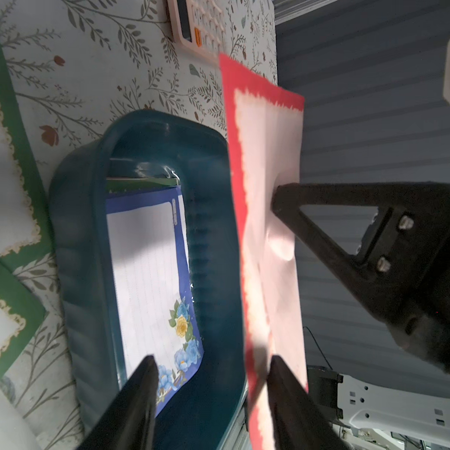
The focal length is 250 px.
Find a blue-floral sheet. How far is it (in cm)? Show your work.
Pixel: (147, 272)
Edges: (142, 192), (169, 399)
Span in the image = √((169 - 142)² + (399 - 192)²) = 209 px
Real span ≈ 16.6 cm
Distance from the camera = focal length · real span / span in the image = 250 · 16.6 / 209 = 19.9 cm
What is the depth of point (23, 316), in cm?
14.1
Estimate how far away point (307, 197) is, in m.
0.133
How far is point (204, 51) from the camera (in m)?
0.291
